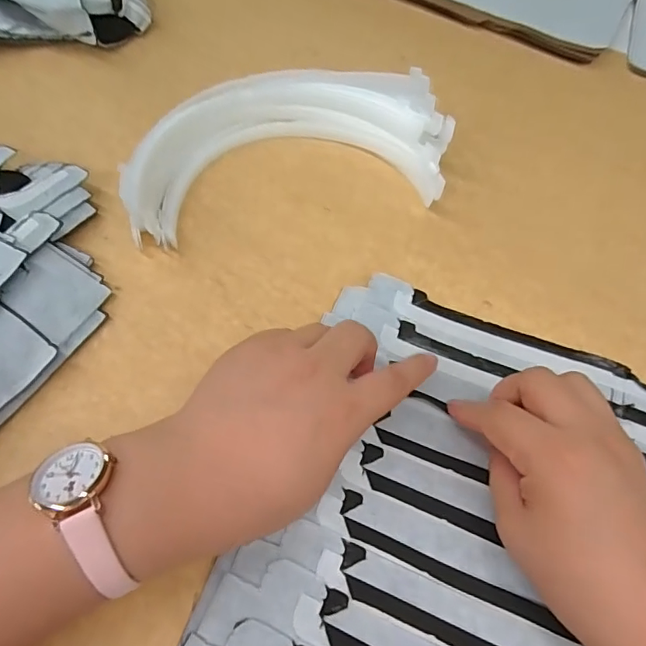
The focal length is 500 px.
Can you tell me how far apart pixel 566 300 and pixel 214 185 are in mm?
255

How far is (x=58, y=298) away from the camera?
29.1 cm

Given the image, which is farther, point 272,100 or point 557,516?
point 272,100

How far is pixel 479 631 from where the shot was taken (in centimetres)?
22.7

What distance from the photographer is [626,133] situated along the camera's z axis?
416 millimetres

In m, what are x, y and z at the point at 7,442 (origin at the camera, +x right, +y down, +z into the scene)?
(-0.163, 0.062, 0.259)

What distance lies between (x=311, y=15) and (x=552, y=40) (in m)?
0.227

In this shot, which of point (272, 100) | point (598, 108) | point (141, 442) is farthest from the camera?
point (598, 108)

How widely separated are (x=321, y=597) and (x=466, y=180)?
0.301 meters

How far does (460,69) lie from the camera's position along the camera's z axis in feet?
1.478

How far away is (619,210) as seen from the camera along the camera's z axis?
14.81 inches

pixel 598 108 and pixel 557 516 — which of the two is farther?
pixel 598 108

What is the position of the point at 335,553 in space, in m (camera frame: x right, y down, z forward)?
(0.006, 0.110, 0.240)

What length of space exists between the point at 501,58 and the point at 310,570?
45.5 cm

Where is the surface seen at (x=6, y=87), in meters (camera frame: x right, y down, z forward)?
(-0.254, -0.189, 0.403)

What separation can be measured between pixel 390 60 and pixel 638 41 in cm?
30.3

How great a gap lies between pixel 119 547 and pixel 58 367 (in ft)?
0.454

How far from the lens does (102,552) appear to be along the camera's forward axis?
0.585 ft

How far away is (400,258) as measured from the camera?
0.340 meters

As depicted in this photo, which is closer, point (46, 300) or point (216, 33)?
point (46, 300)

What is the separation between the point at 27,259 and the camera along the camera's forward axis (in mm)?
294

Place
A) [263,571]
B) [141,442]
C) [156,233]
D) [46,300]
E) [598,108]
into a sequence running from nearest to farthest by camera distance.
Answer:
[141,442], [263,571], [46,300], [156,233], [598,108]

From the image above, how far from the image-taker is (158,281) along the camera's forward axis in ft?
1.050
